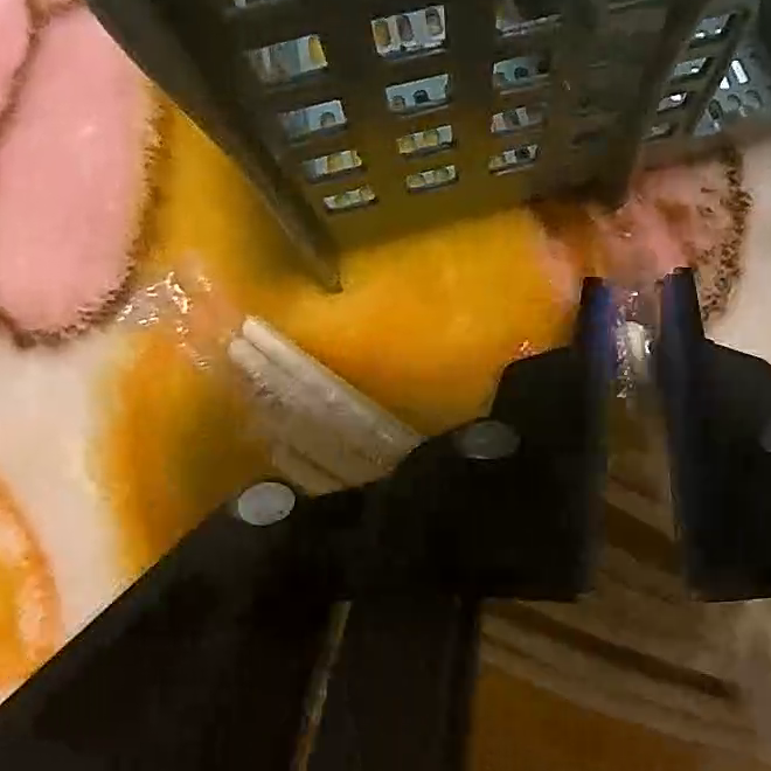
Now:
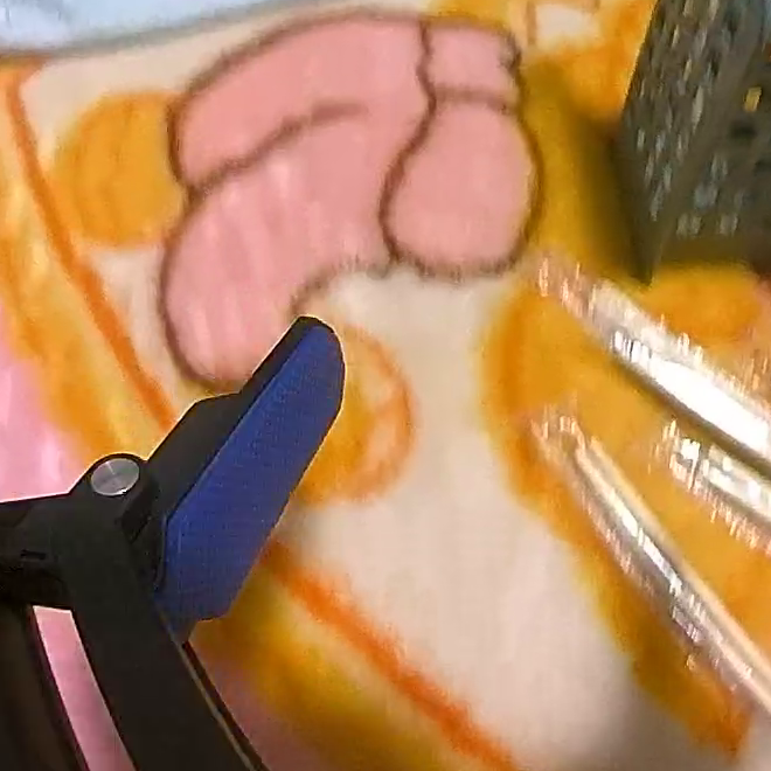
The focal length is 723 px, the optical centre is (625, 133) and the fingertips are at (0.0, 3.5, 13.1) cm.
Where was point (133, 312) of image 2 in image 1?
out of view
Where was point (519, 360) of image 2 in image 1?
[154, 462]
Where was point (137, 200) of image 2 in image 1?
out of view
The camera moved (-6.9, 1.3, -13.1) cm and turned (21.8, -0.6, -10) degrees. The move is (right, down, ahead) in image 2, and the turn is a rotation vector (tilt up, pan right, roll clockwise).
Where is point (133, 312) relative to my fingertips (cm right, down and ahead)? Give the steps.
Same point in image 1: out of view, so can't triangulate
Estimated depth ≈ 17.4 cm
Right of the camera ≈ -14.7 cm
Down from the camera ≈ 5.3 cm
Offset = (right, down, depth) - fingertips = (-14.7, 5.3, 17.4) - (0.0, 3.5, 13.1) = (-14.7, 1.8, 4.3) cm
Between the fingers? no
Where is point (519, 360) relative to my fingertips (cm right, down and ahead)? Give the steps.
Same point in image 1: (154, 462)
Lens distortion: too large to triangulate
Estimated depth ≈ 20.7 cm
Right of the camera ≈ -3.2 cm
Down from the camera ≈ 6.8 cm
Offset = (right, down, depth) - fingertips = (-3.2, 6.8, 20.7) - (0.0, 3.5, 13.1) = (-3.2, 3.3, 7.6) cm
Between the fingers? no
